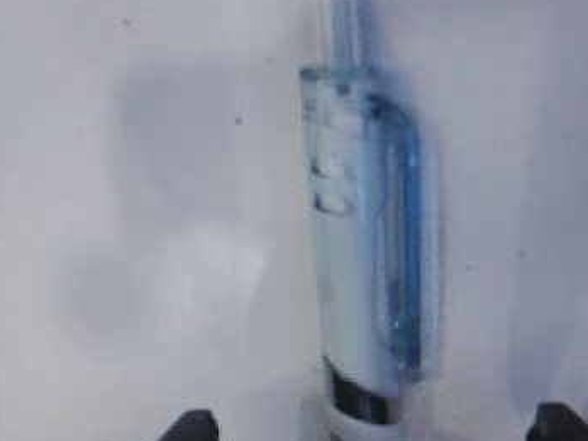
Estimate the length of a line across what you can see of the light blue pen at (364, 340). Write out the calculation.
Actual span: about 1.5 cm
Endpoints: (322, 344), (420, 336)
Span in pixels = sqrt((420 - 322)^2 + (344 - 336)^2) = 98 px
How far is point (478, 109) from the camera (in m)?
0.117
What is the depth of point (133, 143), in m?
0.126
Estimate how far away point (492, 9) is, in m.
0.112
